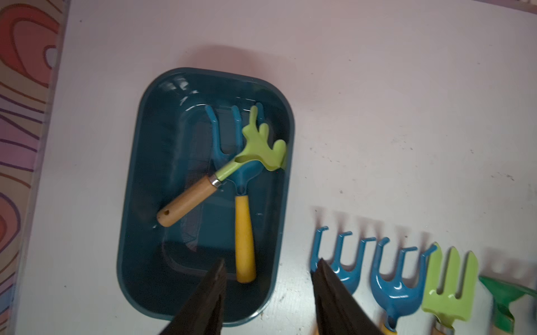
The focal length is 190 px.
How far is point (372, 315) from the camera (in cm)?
26.5
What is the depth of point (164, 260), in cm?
25.6
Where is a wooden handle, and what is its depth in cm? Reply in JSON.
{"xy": [198, 192], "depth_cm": 23.5}
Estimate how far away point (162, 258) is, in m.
0.255
